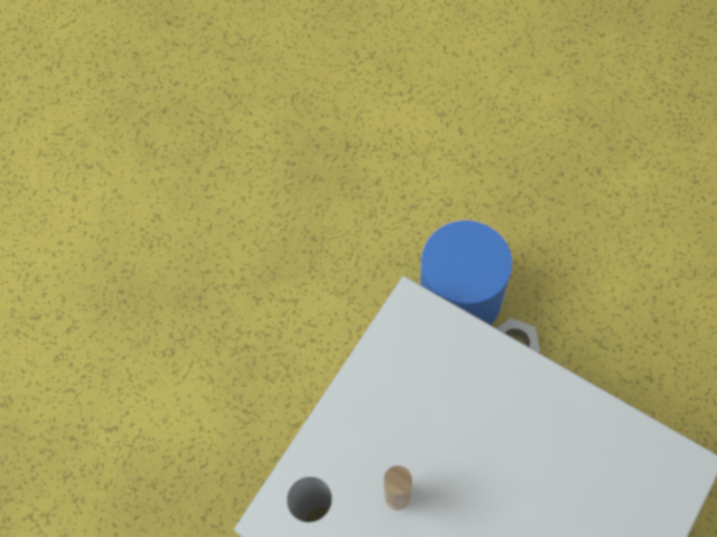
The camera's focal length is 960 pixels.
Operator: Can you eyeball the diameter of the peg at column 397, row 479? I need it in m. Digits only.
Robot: 0.009
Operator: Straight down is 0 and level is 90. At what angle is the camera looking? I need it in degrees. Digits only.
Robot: 23
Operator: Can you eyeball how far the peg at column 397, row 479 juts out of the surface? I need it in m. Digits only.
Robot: 0.033
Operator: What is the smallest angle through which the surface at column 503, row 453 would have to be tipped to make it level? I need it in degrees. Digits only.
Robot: 0
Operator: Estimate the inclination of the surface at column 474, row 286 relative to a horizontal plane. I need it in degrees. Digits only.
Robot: 0
